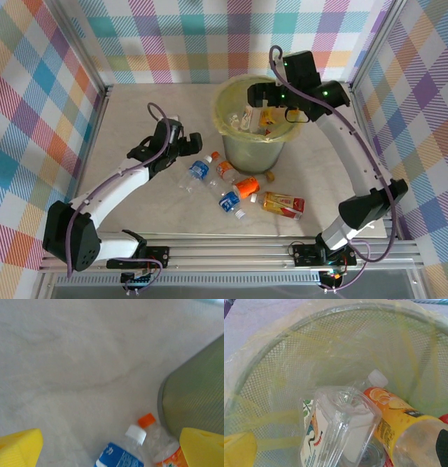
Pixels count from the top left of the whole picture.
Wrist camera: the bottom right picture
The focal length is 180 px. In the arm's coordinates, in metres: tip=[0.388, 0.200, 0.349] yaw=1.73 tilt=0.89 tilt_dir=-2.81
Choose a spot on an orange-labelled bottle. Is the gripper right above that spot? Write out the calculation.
Orange-labelled bottle: pixel (401, 431)
Where the gripper would land: (369, 446)
Error right in the picture: about 0.033 m
Error up in the picture: about 0.011 m
Picture right, in the arm's axes = (cos(yaw), sin(yaw)) = (cos(1.73), sin(1.73)) = (-0.159, 0.987)
Picture up, in the arm's axes = (-sin(yaw), cos(yaw)) = (-0.987, -0.159)
Move = error right * picture right + error up * picture up = 0.033 * (-0.159, 0.987) + 0.011 * (-0.987, -0.159) = (-0.016, 0.031) m
Goal = tip + move = (0.388, 0.200) + (-0.016, 0.031) = (0.372, 0.231) m
Distance to move = sqrt((-0.016)^2 + 0.031^2) = 0.035 m
Lined up (within 0.02 m)? 0.035 >= 0.02, so no
